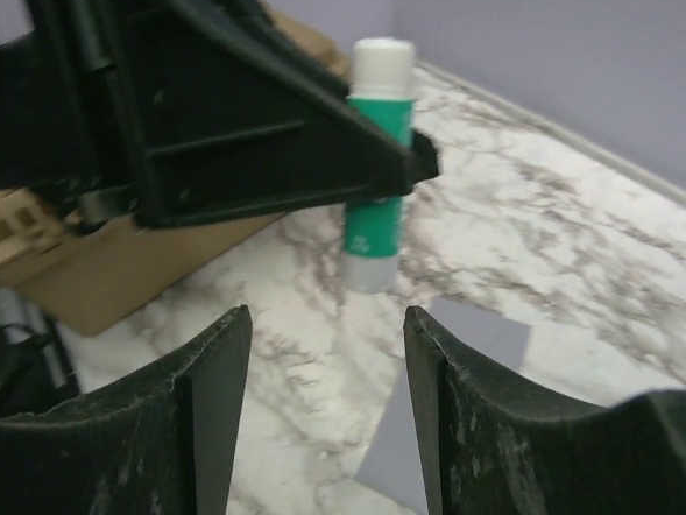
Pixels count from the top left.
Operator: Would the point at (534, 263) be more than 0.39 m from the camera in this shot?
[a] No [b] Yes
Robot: b
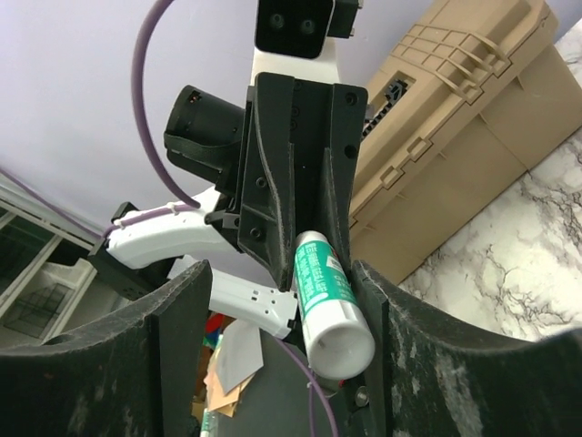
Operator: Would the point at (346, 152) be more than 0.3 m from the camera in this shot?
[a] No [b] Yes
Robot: a
